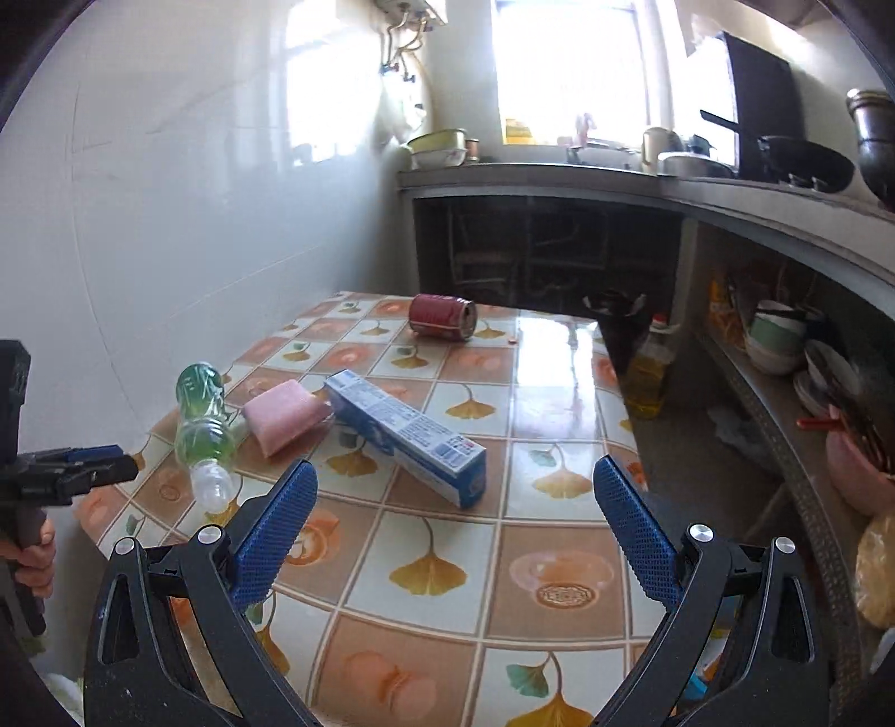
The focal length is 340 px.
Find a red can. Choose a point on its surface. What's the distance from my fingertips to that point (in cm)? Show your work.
Where the fingertips would meet: pixel (461, 465), depth ≈ 12.9 cm
Red can: pixel (442, 316), depth ≈ 50.9 cm
Forward = object depth − fingertip depth = 50.9 − 12.9 = 38.0 cm
Right of the fingertips ≈ -2.5 cm
Down from the fingertips ≈ -11.7 cm
Straight-line distance = √(forward² + right² + down²) = √(38.0² + (-2.5)² + (-11.7)²) = 39.8 cm
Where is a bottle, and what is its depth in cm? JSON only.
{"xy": [203, 443], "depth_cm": 25.8}
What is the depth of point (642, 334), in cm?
100.8
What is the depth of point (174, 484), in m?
0.277
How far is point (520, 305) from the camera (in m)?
1.565
